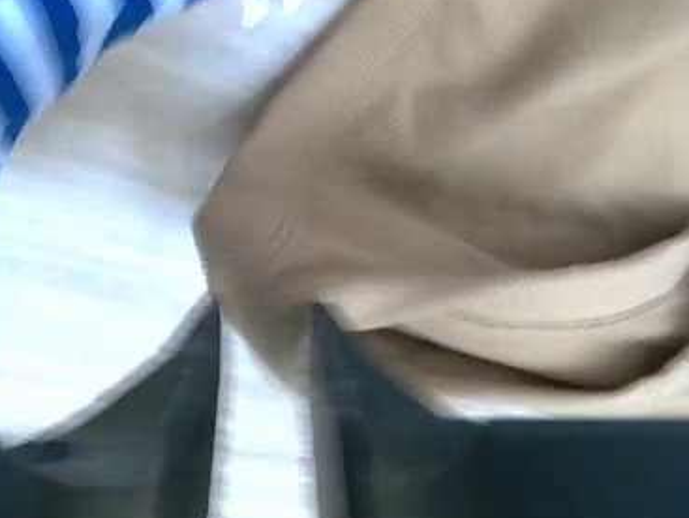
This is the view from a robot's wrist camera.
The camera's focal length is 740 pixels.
What distance is pixel column 573, row 318 from the camera at? Reply in plain English.
Answer:
Somewhere near 259 mm.
In this picture, how far from the camera is pixel column 282, row 502? Reply in plain English.
Answer:
Roughly 267 mm from the viewpoint.
What's the 3D distance pixel column 462, row 25 to pixel column 573, row 318? Reply in plain English.
Answer:
They're about 108 mm apart.
Let me know the depth of pixel column 382, row 274. Reply in plain English.
Answer:
Close to 230 mm.
Pixel column 462, row 25 is less than 400 mm from camera, true?
Answer:
Yes
Tell me how far into the scene pixel column 275, row 335 sits, measured from the camera. Reply in plain English.
Answer:
The camera is 220 mm from pixel column 275, row 335.
What depth would a depth sensor at the camera report for pixel column 474, row 184? Reply in plain English.
Answer:
The camera is 236 mm from pixel column 474, row 184.
